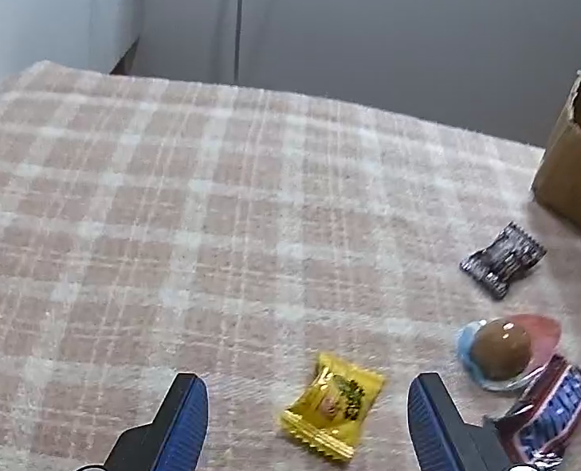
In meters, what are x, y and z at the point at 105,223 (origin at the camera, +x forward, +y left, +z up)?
(0.224, 0.089, 0.006)

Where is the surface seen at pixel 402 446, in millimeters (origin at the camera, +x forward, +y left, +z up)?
(166, -41, -78)

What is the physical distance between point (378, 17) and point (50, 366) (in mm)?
662

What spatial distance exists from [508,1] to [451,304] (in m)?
0.615

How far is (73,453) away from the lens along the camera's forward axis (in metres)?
0.143

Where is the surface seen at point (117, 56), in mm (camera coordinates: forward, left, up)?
(601, 233, 243)

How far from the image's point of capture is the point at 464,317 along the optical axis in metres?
0.221

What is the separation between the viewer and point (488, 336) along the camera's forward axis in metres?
0.197

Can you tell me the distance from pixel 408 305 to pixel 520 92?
66.7cm

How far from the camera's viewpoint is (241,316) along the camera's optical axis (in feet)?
0.656

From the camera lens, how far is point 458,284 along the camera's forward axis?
9.29 inches

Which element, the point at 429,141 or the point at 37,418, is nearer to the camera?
the point at 37,418

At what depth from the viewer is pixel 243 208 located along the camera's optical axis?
0.249 m

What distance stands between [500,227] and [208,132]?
186 mm

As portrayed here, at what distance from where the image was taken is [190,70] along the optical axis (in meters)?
0.734

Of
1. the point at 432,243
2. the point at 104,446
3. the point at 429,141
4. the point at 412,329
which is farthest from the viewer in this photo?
the point at 429,141

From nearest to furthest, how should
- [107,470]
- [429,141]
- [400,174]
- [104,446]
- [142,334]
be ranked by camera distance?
[107,470], [104,446], [142,334], [400,174], [429,141]

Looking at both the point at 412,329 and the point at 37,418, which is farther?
the point at 412,329

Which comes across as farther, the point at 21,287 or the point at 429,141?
the point at 429,141

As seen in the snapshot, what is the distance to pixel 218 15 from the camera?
26.47 inches

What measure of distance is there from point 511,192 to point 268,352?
0.691 feet

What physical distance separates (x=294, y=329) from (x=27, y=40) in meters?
0.332

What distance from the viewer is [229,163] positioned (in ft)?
0.891
